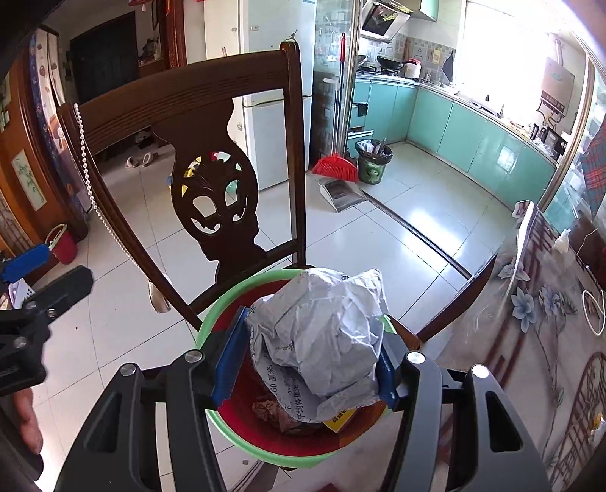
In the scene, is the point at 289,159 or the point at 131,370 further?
the point at 289,159

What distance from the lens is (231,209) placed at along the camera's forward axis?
42.3 cm

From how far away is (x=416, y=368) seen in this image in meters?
0.068

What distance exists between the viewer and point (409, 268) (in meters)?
1.165

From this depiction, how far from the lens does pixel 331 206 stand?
1459 millimetres

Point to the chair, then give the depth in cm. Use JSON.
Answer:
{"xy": [189, 98], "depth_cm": 26.3}

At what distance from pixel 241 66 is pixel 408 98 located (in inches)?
91.98

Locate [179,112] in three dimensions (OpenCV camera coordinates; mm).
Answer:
(-187, -215, 265)

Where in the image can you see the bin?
(212,416)

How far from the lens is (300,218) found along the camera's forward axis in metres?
0.540

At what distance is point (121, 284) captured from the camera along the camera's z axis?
102.7cm

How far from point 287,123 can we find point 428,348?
1.007 meters

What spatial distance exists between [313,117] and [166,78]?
1418 mm

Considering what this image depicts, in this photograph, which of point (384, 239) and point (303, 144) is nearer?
point (303, 144)

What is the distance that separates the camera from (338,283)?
0.090m

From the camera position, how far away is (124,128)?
216mm

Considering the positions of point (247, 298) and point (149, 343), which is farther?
point (149, 343)

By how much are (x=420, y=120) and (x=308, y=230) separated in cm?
198.0

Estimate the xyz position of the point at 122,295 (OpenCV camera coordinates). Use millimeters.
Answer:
(-1004, 225, 985)
